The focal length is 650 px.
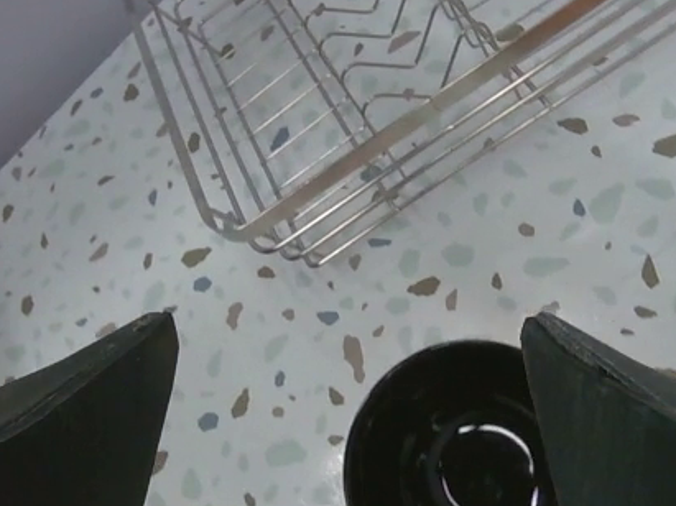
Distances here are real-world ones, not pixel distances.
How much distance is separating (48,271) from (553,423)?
1.670ft

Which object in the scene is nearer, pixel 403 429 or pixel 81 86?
pixel 403 429

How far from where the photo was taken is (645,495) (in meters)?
0.088

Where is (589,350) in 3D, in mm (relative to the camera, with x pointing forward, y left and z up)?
(114, -45, -17)

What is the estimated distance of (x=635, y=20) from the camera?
40.0 centimetres

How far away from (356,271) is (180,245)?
6.07 inches

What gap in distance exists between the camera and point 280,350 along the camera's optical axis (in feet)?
1.369

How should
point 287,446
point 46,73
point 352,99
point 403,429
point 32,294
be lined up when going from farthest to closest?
point 46,73
point 32,294
point 352,99
point 287,446
point 403,429

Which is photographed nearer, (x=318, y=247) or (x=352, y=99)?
(x=318, y=247)

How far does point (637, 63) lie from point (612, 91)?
0.023 m

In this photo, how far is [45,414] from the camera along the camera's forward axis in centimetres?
9.0

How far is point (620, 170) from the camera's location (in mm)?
365

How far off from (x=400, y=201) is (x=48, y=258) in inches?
12.59

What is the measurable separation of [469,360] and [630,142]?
0.178m

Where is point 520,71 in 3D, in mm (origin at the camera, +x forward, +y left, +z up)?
(420, -120, 119)

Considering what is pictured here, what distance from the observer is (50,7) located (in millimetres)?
616

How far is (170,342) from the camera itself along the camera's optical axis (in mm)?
149

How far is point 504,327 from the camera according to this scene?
35.9cm

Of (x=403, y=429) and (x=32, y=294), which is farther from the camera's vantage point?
(x=32, y=294)

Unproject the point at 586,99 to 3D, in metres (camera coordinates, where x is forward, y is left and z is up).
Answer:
(0.393, -0.153, 0.094)

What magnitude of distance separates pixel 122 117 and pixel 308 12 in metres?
0.195

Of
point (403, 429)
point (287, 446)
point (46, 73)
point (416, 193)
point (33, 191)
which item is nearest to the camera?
point (403, 429)

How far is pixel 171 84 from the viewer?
0.577m
